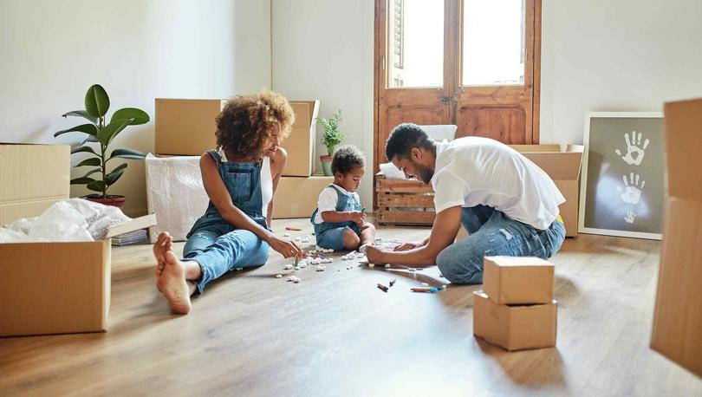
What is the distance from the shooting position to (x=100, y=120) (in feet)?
12.1

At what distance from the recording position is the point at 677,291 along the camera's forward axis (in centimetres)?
115

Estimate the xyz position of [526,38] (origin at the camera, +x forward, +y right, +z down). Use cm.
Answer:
(499, 134, -122)

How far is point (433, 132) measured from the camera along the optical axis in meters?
5.06

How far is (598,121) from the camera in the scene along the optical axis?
14.9ft

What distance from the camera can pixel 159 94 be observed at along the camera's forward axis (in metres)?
4.58

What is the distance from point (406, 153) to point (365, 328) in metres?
0.91

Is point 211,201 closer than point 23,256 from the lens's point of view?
No

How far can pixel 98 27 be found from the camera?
13.3 ft

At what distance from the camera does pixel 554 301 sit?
1.89 metres

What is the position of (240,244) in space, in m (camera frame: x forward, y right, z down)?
(2.74, -0.47, 0.20)

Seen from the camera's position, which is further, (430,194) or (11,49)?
(430,194)

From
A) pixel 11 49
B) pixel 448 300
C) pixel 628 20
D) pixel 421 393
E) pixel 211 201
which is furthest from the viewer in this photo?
pixel 628 20

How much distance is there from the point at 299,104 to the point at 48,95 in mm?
1869

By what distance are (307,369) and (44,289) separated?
862 mm

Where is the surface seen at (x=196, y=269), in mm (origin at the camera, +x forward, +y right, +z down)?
(2377, -564, 258)

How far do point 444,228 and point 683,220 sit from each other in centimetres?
150

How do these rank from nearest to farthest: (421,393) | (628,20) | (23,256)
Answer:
1. (421,393)
2. (23,256)
3. (628,20)

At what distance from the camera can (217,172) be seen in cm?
288

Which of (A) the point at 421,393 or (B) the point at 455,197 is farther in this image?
(B) the point at 455,197

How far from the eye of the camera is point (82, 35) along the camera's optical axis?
392 cm

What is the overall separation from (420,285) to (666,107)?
167cm

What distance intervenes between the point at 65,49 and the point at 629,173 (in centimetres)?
362
